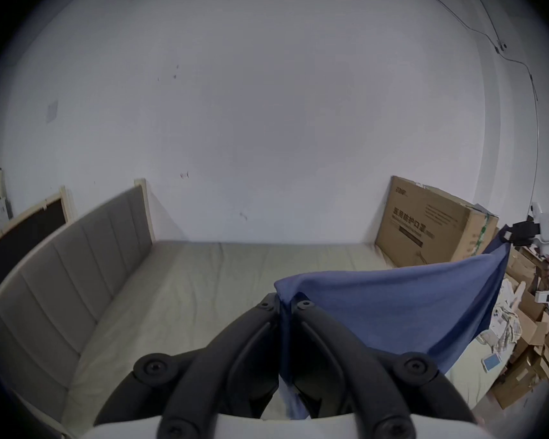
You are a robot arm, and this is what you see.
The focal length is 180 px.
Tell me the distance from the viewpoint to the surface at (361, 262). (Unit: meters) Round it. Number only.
0.95

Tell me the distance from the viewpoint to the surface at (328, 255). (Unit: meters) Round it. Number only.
1.00

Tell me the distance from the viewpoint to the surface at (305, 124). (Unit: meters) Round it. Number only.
0.85

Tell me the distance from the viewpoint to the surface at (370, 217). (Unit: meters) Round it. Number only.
1.12

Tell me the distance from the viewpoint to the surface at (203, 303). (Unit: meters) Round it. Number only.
0.63

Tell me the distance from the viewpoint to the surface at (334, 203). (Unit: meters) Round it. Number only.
1.05

